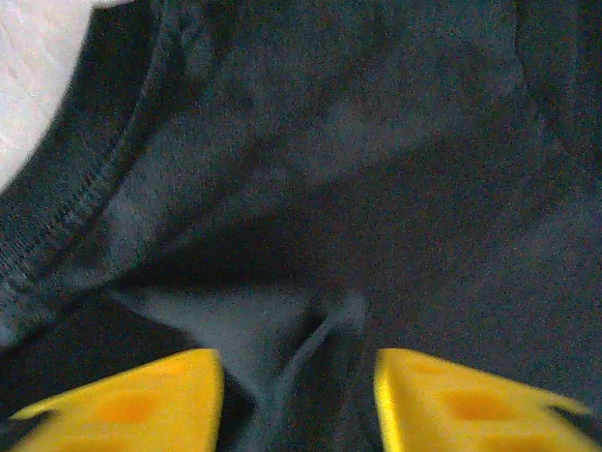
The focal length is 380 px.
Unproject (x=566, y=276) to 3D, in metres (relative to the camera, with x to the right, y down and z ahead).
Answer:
(0.183, 0.035, 0.261)

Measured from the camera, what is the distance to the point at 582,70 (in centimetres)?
20.4

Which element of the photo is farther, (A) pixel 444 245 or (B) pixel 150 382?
(A) pixel 444 245

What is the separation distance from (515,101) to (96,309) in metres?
0.215

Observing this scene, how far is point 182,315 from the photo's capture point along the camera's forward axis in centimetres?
14.9

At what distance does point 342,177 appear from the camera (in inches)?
6.54

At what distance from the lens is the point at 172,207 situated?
5.46 inches

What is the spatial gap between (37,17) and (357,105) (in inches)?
4.45

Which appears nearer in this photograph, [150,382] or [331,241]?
[150,382]

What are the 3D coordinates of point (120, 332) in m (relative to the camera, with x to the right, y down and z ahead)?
(-0.068, 0.040, 0.140)

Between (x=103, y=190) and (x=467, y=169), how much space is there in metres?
0.168

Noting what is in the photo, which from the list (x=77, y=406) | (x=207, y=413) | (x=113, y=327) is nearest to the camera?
(x=77, y=406)

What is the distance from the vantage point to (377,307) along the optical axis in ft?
0.645

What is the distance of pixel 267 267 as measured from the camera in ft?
0.534

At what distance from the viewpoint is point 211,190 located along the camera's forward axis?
0.143m

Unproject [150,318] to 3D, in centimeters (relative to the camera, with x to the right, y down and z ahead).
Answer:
(-5.8, 3.6, 14.5)

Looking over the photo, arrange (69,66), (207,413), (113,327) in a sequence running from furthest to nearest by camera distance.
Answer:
(113,327) > (69,66) > (207,413)

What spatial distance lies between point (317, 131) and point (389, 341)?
123 mm

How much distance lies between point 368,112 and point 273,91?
0.143 feet

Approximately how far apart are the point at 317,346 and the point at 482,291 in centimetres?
11.5

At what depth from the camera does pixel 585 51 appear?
20.1cm

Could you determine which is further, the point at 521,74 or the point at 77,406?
the point at 521,74

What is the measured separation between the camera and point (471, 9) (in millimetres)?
167
